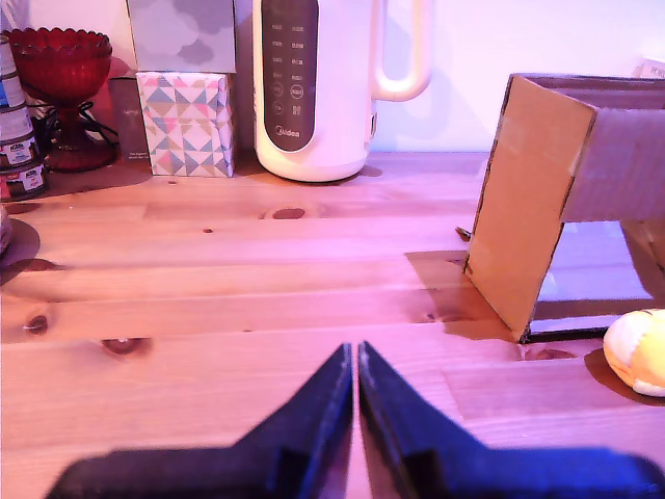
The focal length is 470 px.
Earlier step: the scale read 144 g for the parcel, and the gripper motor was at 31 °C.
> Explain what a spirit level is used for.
A spirit level is used to check whether a surface is perfectly horizontal or vertical.
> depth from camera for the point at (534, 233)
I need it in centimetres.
31.9
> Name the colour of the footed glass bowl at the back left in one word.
Red
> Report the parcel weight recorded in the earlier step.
The parcel weighed 144 g.
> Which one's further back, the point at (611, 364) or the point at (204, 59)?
point at (204, 59)
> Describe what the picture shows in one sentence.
A gripper points across a wooden table with an open cardboard box and a yellow and white object on the right, and a white Midea appliance, some boxes, a red glass bowl and stacked cans towards the back.
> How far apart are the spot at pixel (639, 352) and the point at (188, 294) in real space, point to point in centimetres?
32.2
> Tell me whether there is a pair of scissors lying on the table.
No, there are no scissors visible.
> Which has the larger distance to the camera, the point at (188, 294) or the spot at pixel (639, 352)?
point at (188, 294)
